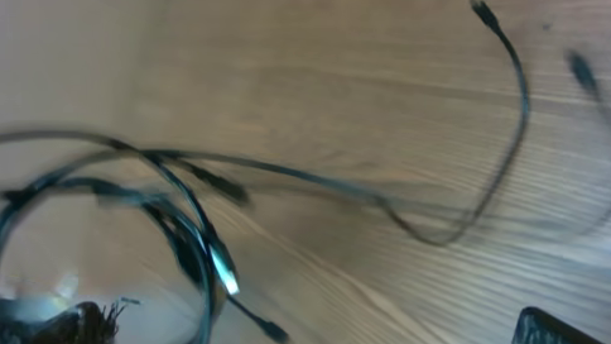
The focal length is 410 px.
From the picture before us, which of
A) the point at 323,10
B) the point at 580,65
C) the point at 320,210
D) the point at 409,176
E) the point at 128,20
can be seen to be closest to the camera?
the point at 580,65

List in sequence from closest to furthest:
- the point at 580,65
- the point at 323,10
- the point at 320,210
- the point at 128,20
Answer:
1. the point at 580,65
2. the point at 320,210
3. the point at 323,10
4. the point at 128,20

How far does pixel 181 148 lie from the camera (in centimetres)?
71.5

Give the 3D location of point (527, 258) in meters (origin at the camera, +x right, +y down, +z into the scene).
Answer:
(0.176, 0.068, 0.317)

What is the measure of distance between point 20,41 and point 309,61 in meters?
0.58

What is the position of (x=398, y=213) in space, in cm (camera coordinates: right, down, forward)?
(9.2, 4.1, 40.4)

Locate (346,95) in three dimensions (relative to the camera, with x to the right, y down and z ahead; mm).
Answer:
(49, -90, 485)

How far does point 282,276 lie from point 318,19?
0.34m

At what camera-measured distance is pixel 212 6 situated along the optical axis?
2.482ft

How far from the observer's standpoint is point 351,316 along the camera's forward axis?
0.41 m

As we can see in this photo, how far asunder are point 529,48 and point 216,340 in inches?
19.50

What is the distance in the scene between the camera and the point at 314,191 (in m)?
0.48

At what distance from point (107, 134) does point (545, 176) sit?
2.825 feet

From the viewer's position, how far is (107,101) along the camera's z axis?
34.95 inches

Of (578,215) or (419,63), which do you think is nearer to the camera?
(578,215)

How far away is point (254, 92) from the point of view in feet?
2.00

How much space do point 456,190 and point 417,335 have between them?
5.34 inches

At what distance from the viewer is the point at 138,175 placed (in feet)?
2.63

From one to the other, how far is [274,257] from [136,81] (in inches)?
23.85

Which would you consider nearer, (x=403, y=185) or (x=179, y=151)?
(x=403, y=185)

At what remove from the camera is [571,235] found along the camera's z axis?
0.986ft

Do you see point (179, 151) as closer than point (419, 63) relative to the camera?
No

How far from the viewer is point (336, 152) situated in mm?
476
